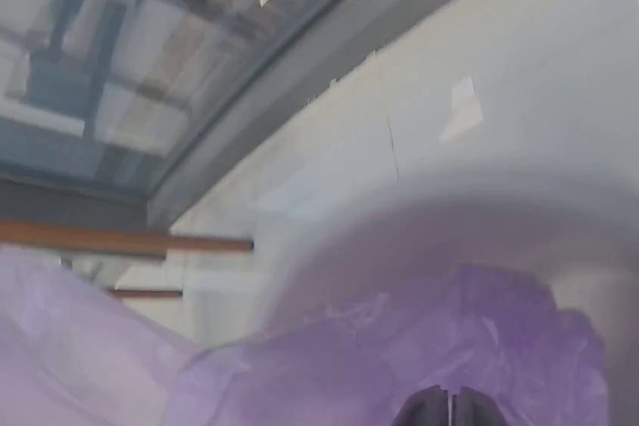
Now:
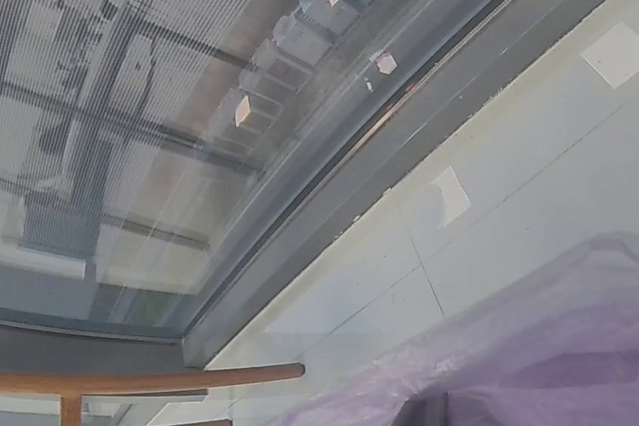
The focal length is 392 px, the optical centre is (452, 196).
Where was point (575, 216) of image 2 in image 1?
[585, 115]
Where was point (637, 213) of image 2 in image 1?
out of view
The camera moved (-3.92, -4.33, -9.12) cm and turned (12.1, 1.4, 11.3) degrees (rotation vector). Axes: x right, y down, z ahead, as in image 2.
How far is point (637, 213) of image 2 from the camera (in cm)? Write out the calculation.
In image 1: out of view, so can't triangulate
Depth ≈ 39.5 cm
